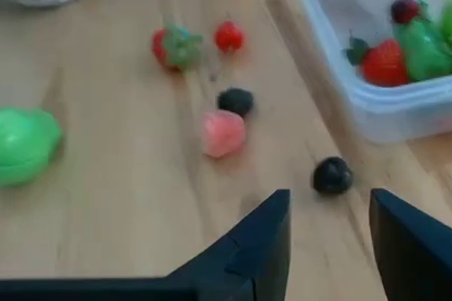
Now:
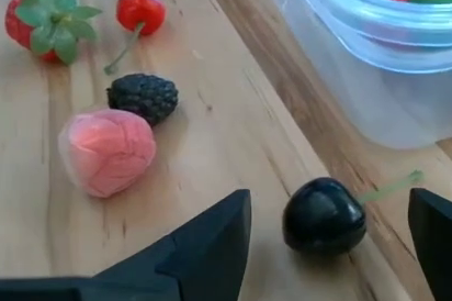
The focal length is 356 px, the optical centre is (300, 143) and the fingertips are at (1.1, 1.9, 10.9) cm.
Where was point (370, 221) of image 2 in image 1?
[355, 180]
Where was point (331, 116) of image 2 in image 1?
[344, 119]
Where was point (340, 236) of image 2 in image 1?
[339, 185]
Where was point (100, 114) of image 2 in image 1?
[218, 114]
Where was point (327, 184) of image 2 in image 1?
[336, 160]
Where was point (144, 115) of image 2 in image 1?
[239, 114]
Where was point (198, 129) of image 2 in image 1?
[265, 120]
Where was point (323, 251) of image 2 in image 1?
[330, 191]
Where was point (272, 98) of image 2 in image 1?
[310, 103]
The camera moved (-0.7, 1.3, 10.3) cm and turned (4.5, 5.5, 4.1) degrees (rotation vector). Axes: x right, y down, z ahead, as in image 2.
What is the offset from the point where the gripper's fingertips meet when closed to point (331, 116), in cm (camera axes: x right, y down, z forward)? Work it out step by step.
Same point in image 1: (344, 119)
Lens distortion: small
With the camera's turn undone = (344, 119) rotated by (-4.5, -5.5, -4.1) degrees = (309, 145)
Parallax in y = 145 - 116 = 29 px
Pixels from centre = 145 - 143 = 2 px
Depth = (focal length * move down - pixels from centre * move ahead) / parallax = (356 * 1.3 - 2 * 10.3) / 29 = (462.8 - 20.6) / 29 = 442.2 / 29 = 15.2 cm
Right of the camera = (x - centre x) * depth / focal length = (331 - 300) * 15.2 / 356 = 1.3 cm
Down from the camera = (y - centre y) * depth / focal length = (116 - 143) * 15.2 / 356 = -1.2 cm
From the fingertips = (right, down, depth) - fingertips = (1.3, -1.2, 15.2) - (1.1, 1.9, 10.9) = (0.2, -3.1, 4.3) cm
Between the fingers? no
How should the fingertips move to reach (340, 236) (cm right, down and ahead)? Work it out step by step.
Same point in image 1: (339, 185)
Lens distortion: small, but there's too little parallax to triangulate reliably
Estimated depth ≈ 9.9 cm
Right of the camera = (x - centre x) * depth / focal length = (340 - 300) * 9.9 / 356 = 1.1 cm
Down from the camera = (y - centre y) * depth / focal length = (236 - 143) * 9.9 / 356 = 2.6 cm
From the fingertips = (right, down, depth) - fingertips = (1.1, 2.6, 9.9) - (1.1, 1.9, 10.9) = (0.0, 0.7, -1.0) cm
Between the fingers? yes
